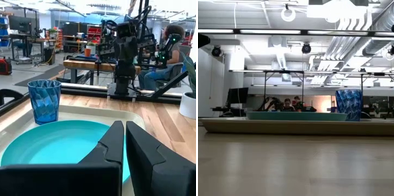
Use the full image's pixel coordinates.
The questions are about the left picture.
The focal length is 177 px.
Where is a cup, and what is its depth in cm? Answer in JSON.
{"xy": [44, 100], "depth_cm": 47.1}
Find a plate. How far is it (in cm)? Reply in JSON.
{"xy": [57, 144], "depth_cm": 40.1}
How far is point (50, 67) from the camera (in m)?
5.065
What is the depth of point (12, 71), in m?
4.473
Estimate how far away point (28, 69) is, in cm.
471.9
